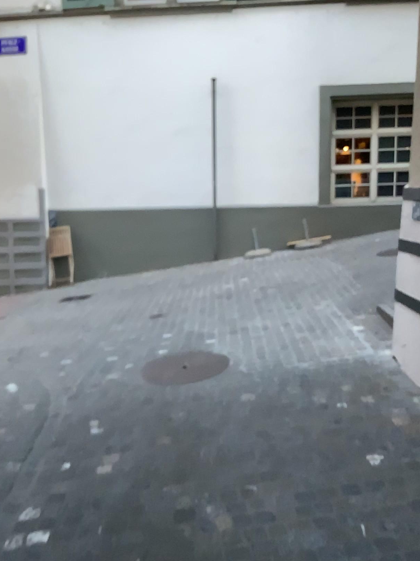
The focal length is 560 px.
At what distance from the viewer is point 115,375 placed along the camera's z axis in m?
4.41

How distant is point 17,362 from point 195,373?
168cm

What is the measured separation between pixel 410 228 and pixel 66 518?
2625 mm

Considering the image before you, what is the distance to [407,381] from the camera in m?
3.58

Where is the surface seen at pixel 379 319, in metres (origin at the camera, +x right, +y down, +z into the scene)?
(1.51, 0.34, 4.98)

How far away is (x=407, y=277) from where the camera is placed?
365 centimetres

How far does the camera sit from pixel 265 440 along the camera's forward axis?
3.04 meters

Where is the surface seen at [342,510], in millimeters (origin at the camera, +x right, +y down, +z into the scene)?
(563, 970, 2380)

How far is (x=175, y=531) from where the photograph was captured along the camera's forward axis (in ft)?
7.75

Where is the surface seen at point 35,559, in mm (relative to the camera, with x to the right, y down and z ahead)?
(-702, 1121, 2269)

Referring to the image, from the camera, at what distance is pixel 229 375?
4087mm

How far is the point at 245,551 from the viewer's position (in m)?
2.19

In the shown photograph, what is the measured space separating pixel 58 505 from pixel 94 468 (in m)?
0.33

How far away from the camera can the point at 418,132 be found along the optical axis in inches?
135

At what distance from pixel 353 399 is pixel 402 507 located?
3.59ft

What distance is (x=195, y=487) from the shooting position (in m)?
2.67

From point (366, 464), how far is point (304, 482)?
1.09 feet
